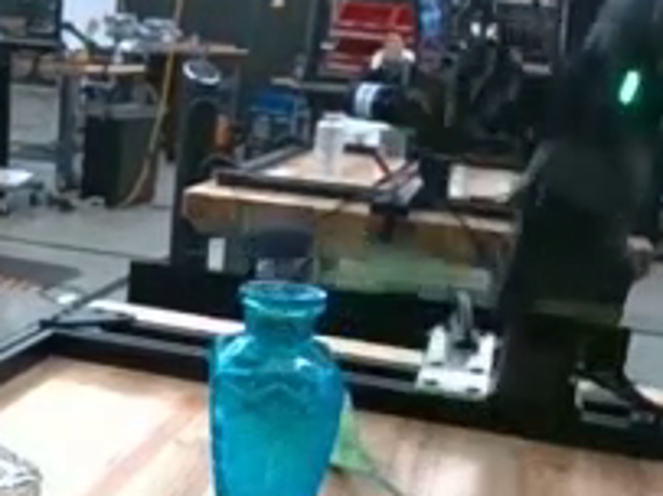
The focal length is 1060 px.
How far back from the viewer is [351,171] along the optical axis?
207.3 centimetres

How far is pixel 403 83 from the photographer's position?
1.78 meters

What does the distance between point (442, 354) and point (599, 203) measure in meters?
0.31

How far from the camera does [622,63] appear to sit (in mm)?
544

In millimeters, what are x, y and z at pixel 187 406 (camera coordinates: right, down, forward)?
(-102, 112, 733)

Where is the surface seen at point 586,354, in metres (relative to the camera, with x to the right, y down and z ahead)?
(0.174, 0.075, 0.752)

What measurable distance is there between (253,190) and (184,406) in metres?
1.15

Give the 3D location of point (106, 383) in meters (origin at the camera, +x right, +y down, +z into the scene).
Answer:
(-0.166, 0.100, 0.761)

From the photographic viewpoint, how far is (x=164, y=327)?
2.812 feet

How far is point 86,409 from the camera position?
0.70 metres

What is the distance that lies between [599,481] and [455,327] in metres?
0.24

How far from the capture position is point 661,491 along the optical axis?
2.235 ft

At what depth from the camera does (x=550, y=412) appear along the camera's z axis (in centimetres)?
74.4

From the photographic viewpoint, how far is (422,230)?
1.76 m

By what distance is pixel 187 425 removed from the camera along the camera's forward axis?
0.69 meters
